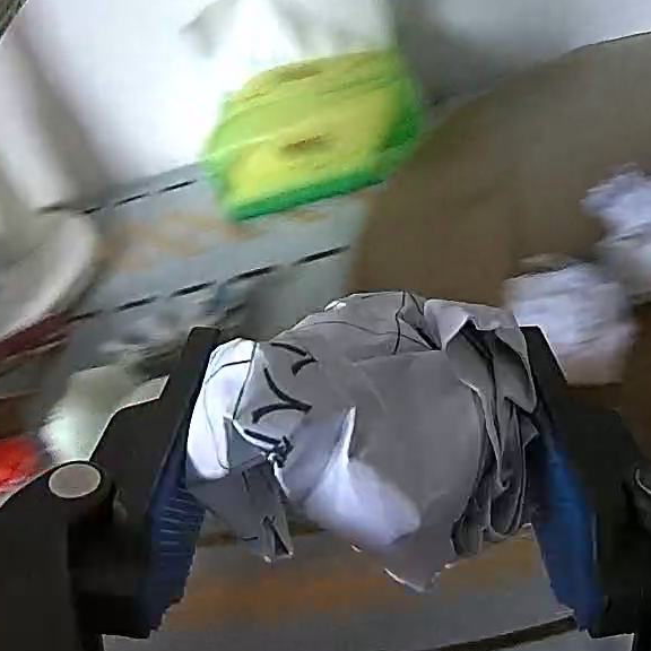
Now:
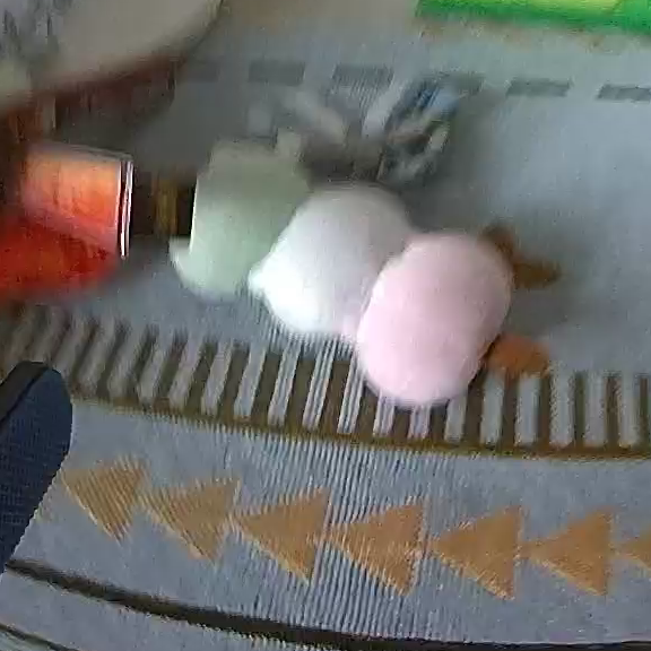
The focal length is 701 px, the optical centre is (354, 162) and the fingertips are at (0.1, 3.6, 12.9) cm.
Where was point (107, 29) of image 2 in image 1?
[18, 300]
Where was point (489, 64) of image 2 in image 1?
[285, 247]
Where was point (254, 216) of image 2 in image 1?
[86, 407]
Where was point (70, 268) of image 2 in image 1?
[11, 473]
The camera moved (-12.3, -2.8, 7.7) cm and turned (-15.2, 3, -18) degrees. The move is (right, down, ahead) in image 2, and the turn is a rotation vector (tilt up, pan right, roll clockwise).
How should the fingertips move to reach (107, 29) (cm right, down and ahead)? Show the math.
Same point in image 1: (18, 300)
Lens distortion: too large to triangulate
Depth by eye ≈ 33.9 cm
Right of the camera ≈ -12.6 cm
Down from the camera ≈ -6.8 cm
Offset = (right, down, depth) − fingertips = (-12.6, -6.8, 33.9) − (0.1, 3.6, 12.9) = (-12.7, -10.4, 21.0) cm
Would the fingertips close on that exact spot? no
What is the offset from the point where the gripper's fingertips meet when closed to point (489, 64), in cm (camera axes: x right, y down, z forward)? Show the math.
Same point in image 1: (285, 247)
Lens distortion: small
With the camera's turn undone = (285, 247) rotated by (15.2, -3, 18) degrees = (254, 31)
Shift in x = 254 − 489 = -235 px
Pixels from centre = 254 − 354 = -100 px
Depth = (focal length × move right − pixels from centre × move ahead) / shift = (701 × (-12.3) − (-100) × 7.7) / (-235) = (-8622.3 − (-770)) / (-235) = -7852.3 / (-235) = 33.4 cm
Right of the camera ≈ 6.6 cm
Down from the camera ≈ -4.7 cm
Offset = (right, down, depth) − fingertips = (6.6, -4.7, 33.4) − (0.1, 3.6, 12.9) = (6.5, -8.3, 20.5) cm
Would the fingertips close on that exact spot? no
